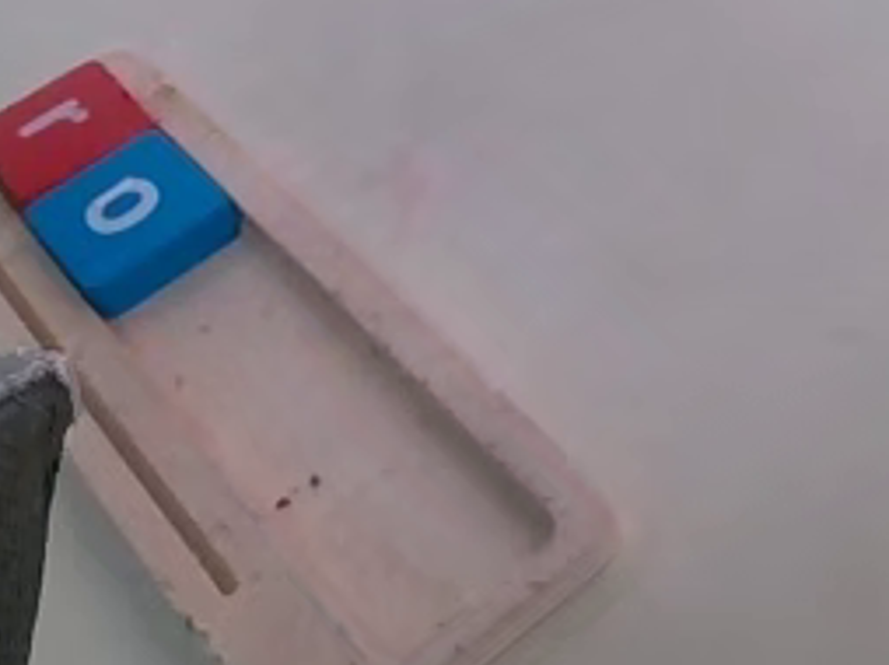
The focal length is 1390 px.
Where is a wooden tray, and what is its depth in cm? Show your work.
Pixel: (330, 495)
Edges: (100, 498), (381, 277)
Span in the image = sqrt((381 - 100)^2 + (498 - 277)^2) = 357 px
Physical span: about 6.2 cm
Depth = focal length * physical span / span in the image = 1390 * 6.2 / 357 = 24.1 cm
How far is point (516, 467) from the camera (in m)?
0.219
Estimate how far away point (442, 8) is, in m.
0.299
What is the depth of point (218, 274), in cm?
26.2
